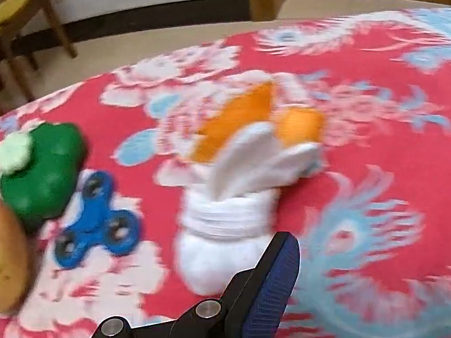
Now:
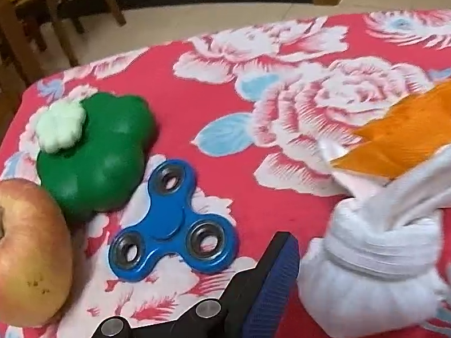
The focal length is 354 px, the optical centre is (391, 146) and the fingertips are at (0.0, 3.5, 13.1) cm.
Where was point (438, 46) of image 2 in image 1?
[315, 52]
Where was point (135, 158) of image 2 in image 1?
[70, 173]
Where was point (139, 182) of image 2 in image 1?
[73, 192]
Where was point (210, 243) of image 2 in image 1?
[122, 233]
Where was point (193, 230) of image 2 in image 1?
[110, 224]
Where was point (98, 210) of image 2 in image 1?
[46, 217]
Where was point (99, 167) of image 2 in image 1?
[44, 183]
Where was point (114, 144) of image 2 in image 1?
[55, 164]
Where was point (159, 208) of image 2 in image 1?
[87, 210]
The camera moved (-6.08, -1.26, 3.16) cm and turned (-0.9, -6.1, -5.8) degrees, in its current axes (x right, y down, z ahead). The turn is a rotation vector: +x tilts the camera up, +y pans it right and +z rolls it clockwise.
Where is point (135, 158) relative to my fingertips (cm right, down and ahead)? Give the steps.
In image 1: (70, 173)
Lens distortion: too large to triangulate
Depth ~ 15.8 cm
Right of the camera ~ -14.1 cm
Down from the camera ~ 0.6 cm
From the fingertips = (right, down, depth) - fingertips = (-14.1, 0.6, 15.8) - (0.0, 3.5, 13.1) = (-14.1, -2.9, 2.7) cm
If I closed now, would that point be between the fingertips? no
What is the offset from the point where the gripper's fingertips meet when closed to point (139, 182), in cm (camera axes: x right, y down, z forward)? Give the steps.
In image 1: (73, 192)
Lens distortion: too large to triangulate
Depth ~ 16.0 cm
Right of the camera ~ -14.0 cm
Down from the camera ~ 2.0 cm
From the fingertips = (right, down, depth) - fingertips = (-14.0, 2.0, 16.0) - (0.0, 3.5, 13.1) = (-14.0, -1.5, 2.9) cm
If I closed now, would that point be between the fingertips? no
